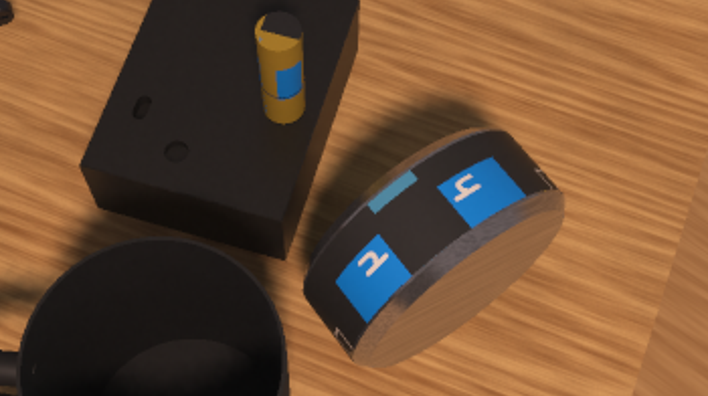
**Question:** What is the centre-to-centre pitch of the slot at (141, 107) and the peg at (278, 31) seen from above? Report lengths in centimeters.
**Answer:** 5.0 centimeters

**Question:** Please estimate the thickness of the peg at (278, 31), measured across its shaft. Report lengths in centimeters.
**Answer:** 1.5 centimeters

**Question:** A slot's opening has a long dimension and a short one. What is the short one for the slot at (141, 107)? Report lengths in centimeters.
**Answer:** 0.5 centimeters

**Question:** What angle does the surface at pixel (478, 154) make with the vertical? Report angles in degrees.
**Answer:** 66°

